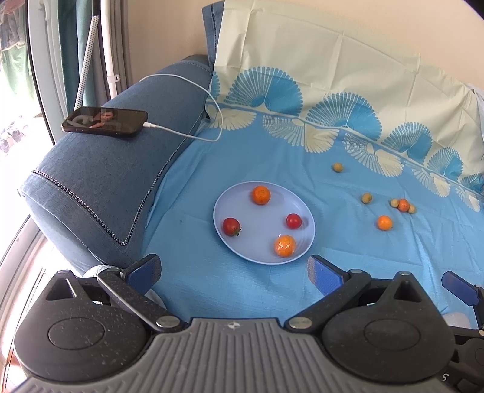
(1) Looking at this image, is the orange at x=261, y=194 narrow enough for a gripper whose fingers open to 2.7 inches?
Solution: Yes.
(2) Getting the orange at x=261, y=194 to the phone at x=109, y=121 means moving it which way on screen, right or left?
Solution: left
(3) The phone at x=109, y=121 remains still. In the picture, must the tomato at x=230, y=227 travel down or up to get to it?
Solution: up
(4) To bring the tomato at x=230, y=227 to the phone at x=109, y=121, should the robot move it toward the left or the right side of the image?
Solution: left
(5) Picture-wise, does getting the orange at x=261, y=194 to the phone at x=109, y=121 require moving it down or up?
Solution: up
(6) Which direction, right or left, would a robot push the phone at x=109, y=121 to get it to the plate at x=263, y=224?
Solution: right
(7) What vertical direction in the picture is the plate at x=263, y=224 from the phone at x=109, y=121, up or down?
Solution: down
